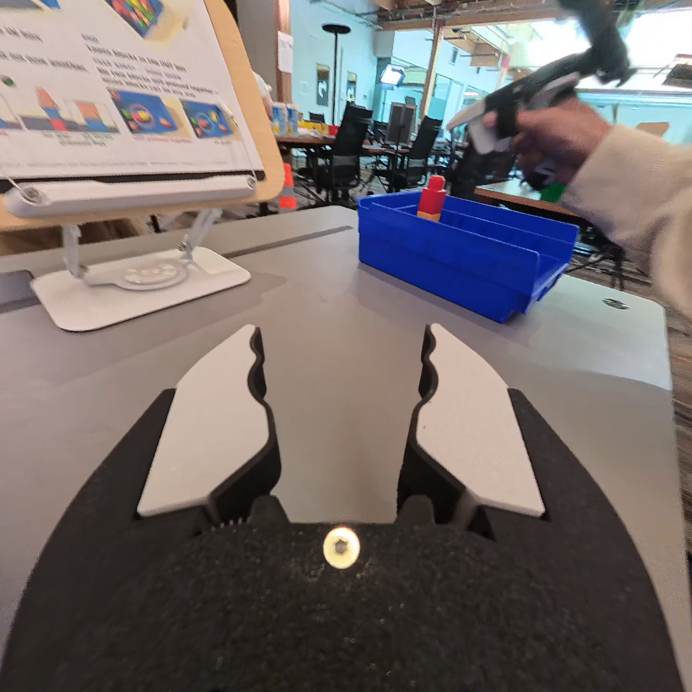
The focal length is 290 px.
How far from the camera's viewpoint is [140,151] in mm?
274

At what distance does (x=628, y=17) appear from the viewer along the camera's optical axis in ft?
14.34

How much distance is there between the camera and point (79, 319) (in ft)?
1.03

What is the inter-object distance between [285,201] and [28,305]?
1651mm

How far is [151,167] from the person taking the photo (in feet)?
0.92

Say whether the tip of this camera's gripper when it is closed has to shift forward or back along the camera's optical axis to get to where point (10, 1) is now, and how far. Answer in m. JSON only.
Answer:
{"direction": "forward", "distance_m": 0.074}

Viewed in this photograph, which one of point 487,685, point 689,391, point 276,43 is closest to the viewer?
point 487,685

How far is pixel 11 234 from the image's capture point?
1.02 m

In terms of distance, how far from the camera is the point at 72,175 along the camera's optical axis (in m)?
0.24

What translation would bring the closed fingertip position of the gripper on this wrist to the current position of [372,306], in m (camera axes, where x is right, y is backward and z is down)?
(0.038, -0.257, -0.044)

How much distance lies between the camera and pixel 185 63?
30.4 cm

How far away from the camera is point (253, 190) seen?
1.127 feet

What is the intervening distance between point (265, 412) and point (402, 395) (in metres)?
0.21

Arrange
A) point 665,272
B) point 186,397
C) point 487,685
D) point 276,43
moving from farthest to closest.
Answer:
point 276,43 → point 665,272 → point 186,397 → point 487,685

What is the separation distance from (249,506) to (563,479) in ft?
0.23

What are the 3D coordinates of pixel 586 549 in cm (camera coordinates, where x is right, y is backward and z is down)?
(4.3, -5.2, 3.7)

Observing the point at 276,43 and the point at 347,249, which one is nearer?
the point at 347,249

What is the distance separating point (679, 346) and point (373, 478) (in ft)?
8.68

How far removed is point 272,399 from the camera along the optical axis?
0.25m

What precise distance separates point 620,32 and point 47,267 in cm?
72.9

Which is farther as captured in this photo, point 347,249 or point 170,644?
point 347,249

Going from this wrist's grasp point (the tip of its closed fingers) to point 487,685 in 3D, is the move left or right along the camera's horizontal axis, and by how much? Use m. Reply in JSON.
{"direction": "right", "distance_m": 0.019}

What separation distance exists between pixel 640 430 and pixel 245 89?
558mm

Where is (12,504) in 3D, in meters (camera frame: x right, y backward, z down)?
(-0.199, -0.173, 0.094)

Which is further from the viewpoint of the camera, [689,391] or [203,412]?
[689,391]

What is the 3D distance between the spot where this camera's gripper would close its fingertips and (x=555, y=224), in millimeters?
501

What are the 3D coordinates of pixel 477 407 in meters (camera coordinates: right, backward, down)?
(0.037, -0.081, 0.017)
